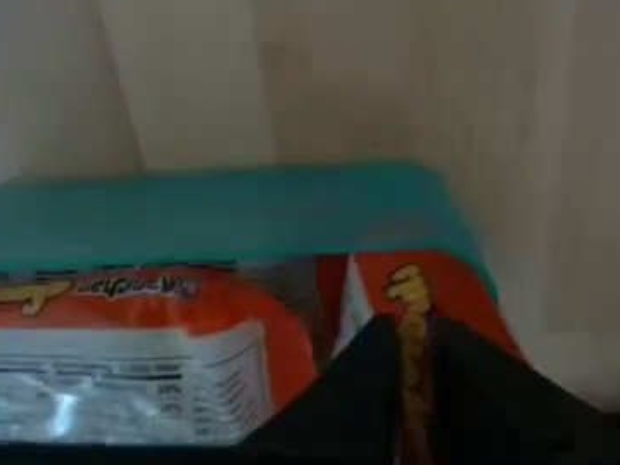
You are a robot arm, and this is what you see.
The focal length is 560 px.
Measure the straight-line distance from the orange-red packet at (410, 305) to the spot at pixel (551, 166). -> Somewhere around 9.8 centimeters.
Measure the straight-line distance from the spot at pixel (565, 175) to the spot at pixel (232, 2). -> Somewhere around 11.6 centimeters.
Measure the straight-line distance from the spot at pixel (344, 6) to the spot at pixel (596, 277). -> Somewhere around 12.7 centimeters.
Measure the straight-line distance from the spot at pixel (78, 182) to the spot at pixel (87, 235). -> Somewhere around 5.1 centimeters.
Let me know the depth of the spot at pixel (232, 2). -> Roughly 16.4 centimeters.
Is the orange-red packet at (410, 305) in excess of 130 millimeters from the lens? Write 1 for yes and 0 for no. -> 0
